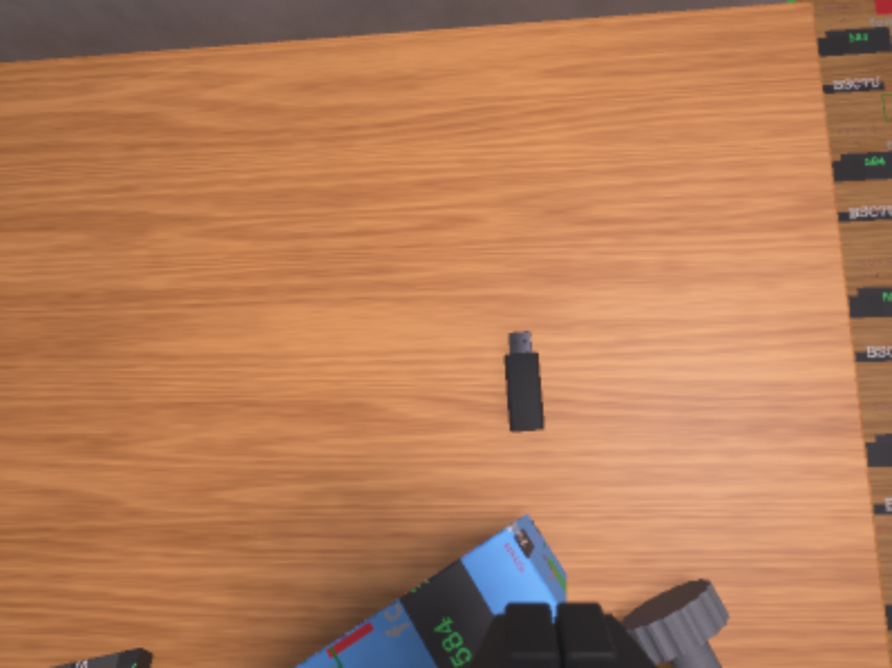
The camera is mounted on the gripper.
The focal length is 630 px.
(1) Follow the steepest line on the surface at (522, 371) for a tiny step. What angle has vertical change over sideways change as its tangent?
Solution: 0°
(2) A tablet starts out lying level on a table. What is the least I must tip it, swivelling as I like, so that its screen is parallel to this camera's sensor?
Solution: 17°
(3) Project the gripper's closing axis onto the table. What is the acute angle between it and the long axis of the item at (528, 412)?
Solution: 86°
